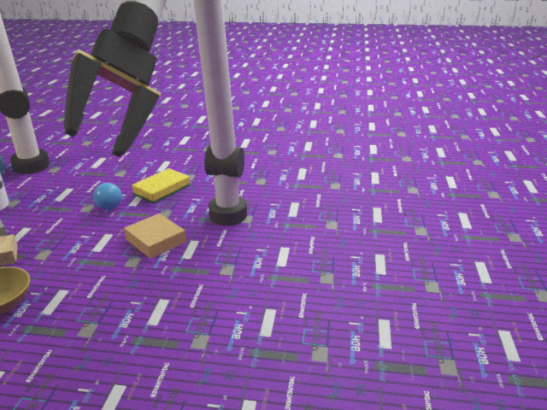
If I drew a straight line from the ball at <107, 196> to the spot at pixel <99, 201>, how long would it be in meters? Round it. Just the number.
0.02

Which is closer to the camera if you compare the box at <155, 235> and the spot at pixel <163, 176>?
box at <155, 235>

Which has the larger distance to the camera, the spot at pixel <94, 172> or the spot at pixel <345, 329>?
spot at pixel <94, 172>

Checking: how far is the ball at <107, 196> from my camera right now in meters? Round it. Just the number.
1.03

